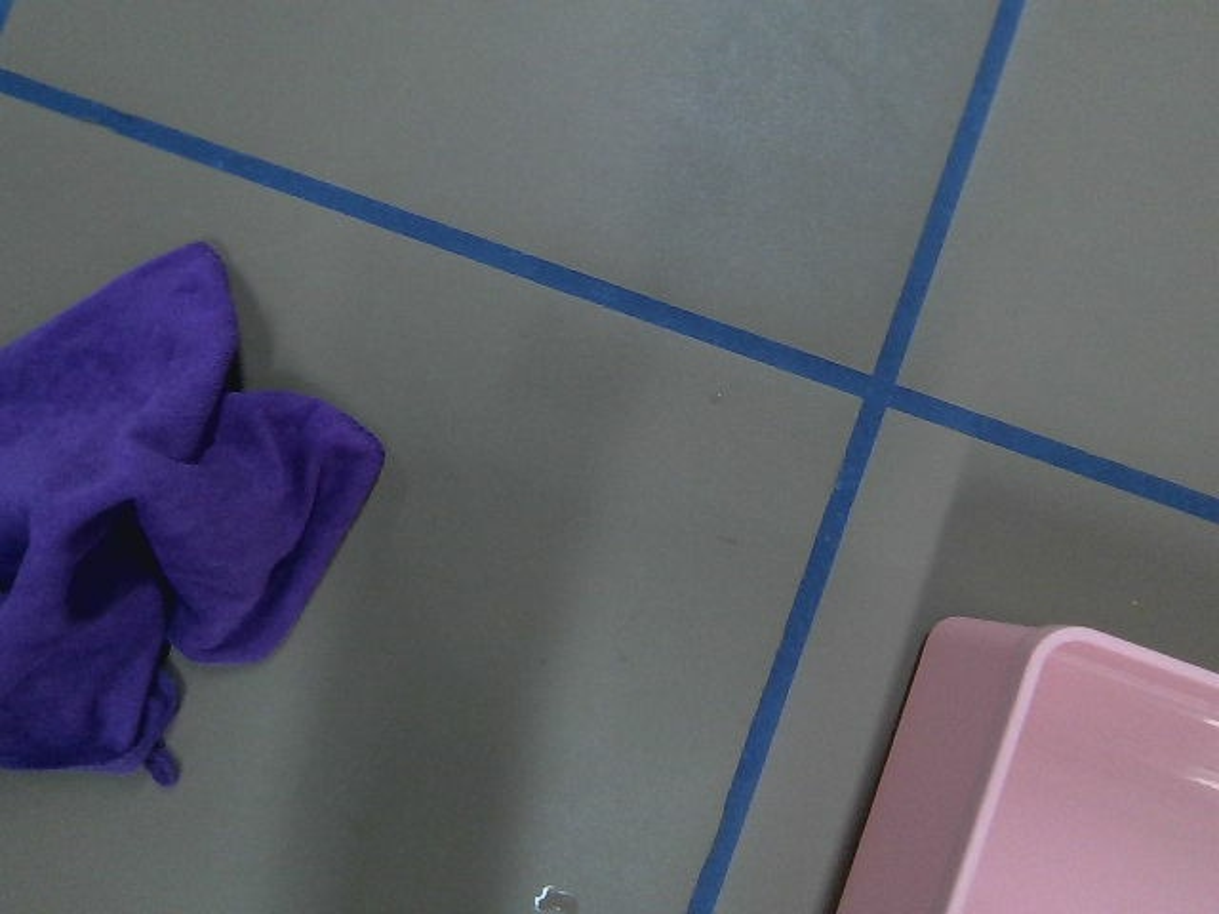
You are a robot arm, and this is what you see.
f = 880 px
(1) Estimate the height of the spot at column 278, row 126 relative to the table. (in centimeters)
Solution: ~0.0 cm
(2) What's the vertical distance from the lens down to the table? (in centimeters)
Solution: ~36.2 cm
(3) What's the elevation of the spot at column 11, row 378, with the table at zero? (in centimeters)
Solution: ~1.9 cm
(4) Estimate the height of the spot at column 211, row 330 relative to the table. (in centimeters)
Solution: ~3.1 cm
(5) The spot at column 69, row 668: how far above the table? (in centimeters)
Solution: ~3.0 cm
